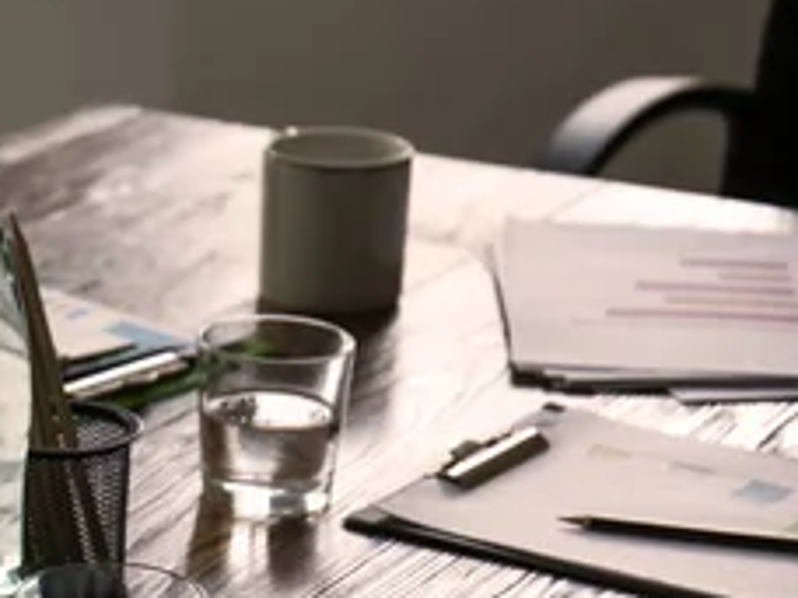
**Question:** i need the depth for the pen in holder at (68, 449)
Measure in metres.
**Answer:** 1.674 metres

